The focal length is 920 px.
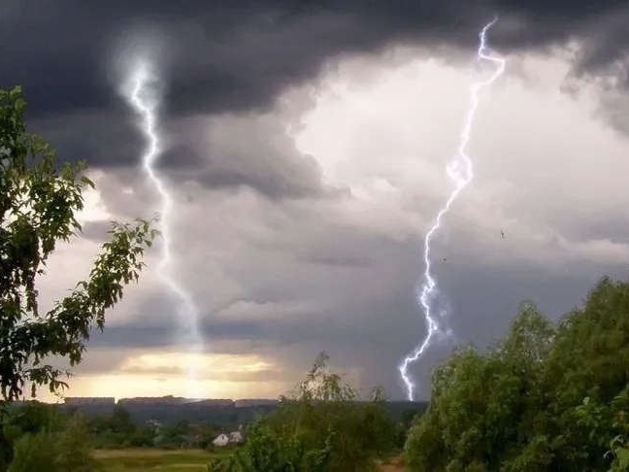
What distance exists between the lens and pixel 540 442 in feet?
148

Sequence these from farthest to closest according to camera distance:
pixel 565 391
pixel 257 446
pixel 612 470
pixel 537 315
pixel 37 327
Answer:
pixel 537 315 → pixel 565 391 → pixel 257 446 → pixel 37 327 → pixel 612 470

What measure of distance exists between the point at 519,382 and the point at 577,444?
449 cm

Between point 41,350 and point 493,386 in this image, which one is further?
point 493,386

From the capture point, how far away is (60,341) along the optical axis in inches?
403

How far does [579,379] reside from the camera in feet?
142

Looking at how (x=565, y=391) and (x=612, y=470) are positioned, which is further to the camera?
(x=565, y=391)

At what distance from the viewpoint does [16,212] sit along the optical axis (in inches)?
418

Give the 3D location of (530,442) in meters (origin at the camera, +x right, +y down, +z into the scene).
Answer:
(10.90, 10.41, 46.29)

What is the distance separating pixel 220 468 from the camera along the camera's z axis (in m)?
35.2

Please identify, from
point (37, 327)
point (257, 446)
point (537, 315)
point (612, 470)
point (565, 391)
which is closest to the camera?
point (612, 470)

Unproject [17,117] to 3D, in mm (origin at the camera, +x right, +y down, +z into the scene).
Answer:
(-3409, -1368, 10703)

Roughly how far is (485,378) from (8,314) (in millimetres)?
42441

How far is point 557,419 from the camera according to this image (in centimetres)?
4657

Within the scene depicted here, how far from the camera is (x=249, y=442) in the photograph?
1296 inches

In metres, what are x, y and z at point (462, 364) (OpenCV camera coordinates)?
(8.24, 7.16, 51.14)

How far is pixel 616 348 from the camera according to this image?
42240 millimetres

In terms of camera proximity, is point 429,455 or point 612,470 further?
point 429,455

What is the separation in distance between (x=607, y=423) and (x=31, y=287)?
658 centimetres

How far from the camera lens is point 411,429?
5259cm

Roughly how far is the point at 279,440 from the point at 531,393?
19.6 m

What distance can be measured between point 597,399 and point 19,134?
7590mm

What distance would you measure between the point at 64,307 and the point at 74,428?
2060 inches
